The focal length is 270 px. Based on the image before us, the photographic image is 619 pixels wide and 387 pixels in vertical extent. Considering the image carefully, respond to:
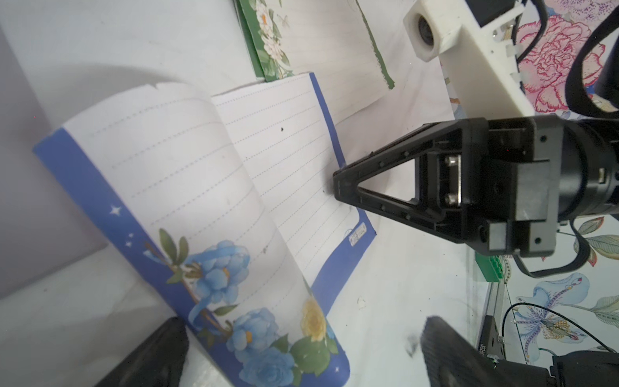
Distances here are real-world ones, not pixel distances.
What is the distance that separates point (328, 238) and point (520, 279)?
61.1 centimetres

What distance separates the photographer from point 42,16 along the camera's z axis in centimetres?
8.1

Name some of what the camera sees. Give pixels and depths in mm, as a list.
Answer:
- letter paper [193, 181]: 91 mm

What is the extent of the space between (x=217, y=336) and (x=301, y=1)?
20.3 cm

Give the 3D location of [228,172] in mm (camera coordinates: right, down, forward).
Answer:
(-32, -8, 102)

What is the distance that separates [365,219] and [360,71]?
4.95 inches

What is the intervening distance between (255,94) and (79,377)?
125 millimetres

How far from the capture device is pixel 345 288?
176mm

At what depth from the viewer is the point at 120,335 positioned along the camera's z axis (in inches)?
3.39

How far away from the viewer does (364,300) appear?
19.0 centimetres

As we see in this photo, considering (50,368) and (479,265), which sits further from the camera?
(479,265)

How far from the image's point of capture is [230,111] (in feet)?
0.423

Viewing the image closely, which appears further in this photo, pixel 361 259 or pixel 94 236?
pixel 361 259

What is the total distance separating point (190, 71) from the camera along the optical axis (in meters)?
0.117

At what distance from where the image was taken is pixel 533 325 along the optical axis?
581 mm

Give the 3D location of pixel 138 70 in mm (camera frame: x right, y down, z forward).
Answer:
(-66, -45, 100)

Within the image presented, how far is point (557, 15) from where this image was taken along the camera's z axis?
1.479 ft

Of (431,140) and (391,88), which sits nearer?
(431,140)
